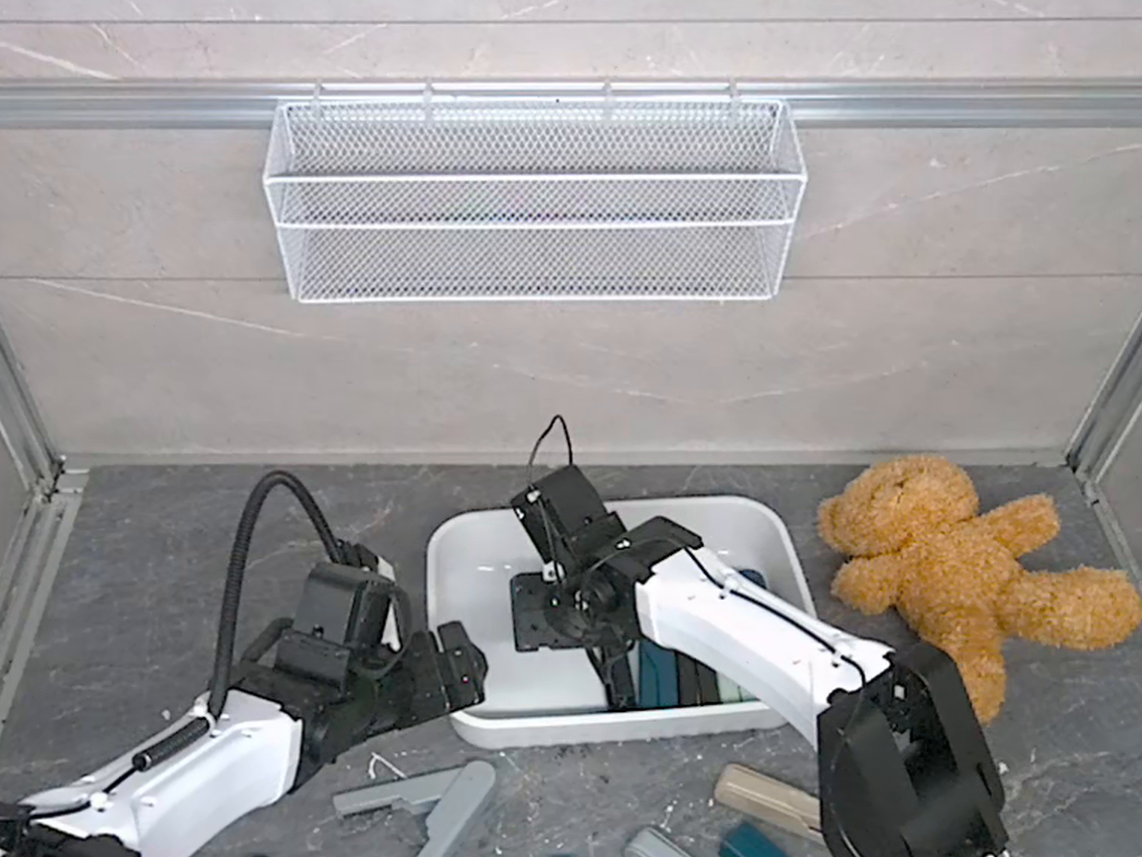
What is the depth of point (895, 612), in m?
1.075
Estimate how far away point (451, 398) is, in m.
1.197
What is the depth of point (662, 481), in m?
1.221
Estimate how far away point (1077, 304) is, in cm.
111.3
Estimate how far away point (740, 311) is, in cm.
111.8
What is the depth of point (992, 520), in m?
1.074
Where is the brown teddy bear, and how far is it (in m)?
(916, 538), 1.070 m
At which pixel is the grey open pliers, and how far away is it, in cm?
(460, 794), 95.3 cm
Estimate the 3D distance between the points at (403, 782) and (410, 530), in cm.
30.6
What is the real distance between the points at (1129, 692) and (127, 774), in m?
0.930
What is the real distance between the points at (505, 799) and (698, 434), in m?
0.505
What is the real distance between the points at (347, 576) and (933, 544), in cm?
60.9
